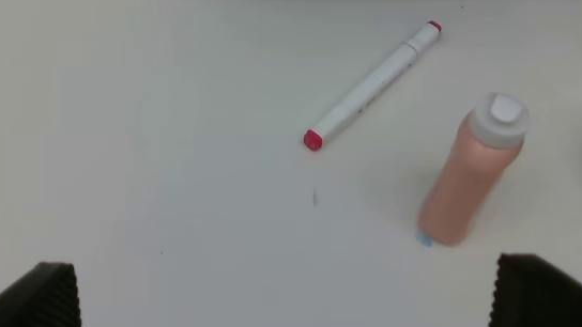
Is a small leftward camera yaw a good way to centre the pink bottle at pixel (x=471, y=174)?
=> no
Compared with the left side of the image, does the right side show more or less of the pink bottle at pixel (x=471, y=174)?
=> more
